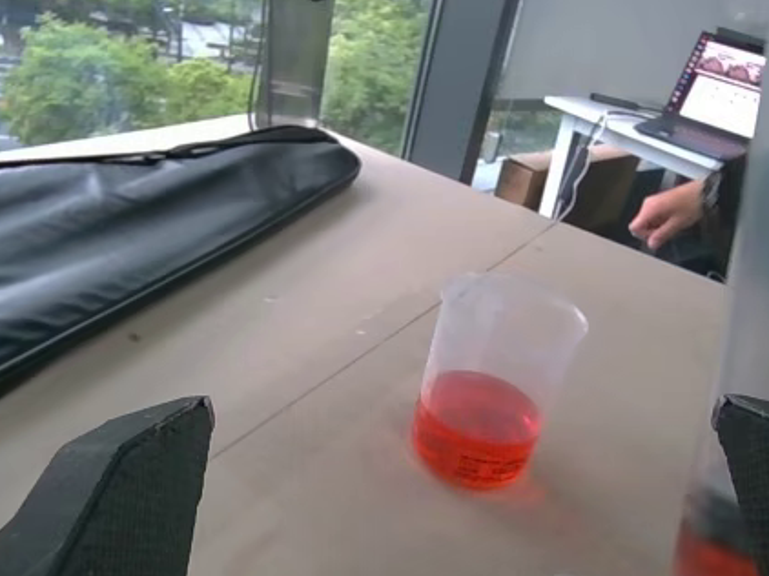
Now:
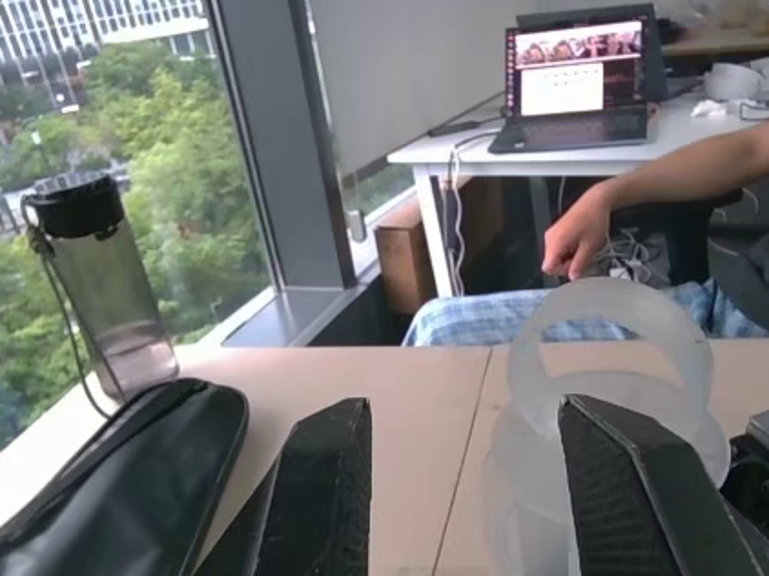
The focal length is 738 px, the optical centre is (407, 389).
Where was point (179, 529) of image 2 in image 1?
[285, 196]
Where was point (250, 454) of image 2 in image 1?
[349, 197]
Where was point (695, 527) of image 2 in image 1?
on the gripper
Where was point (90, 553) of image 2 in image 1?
[222, 180]
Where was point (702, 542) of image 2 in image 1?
on the gripper
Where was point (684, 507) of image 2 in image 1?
on the gripper
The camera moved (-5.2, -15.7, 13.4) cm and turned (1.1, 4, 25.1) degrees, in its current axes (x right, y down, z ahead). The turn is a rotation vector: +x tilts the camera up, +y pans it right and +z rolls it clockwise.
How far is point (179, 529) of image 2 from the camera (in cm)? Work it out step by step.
Same point in image 1: (285, 196)
Lens distortion: small
Without the rotation = (285, 196) rotated by (-1.1, -4, -25.1) degrees = (165, 289)
Parallax in y = 289 - 529 = -240 px
Pixels from centre = 289 - 389 = -100 px
Depth = (focal length * move down - pixels from centre * move ahead) / parallax = (738 * (-15.7) - (-100) * 13.4) / (-240) = (-11586.6 - (-1340)) / (-240) = -10246.6 / (-240) = 42.7 cm
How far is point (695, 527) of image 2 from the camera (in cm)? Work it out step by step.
Same point in image 1: it moves with the camera, so can't triangulate
Depth by eye: about 6.7 cm
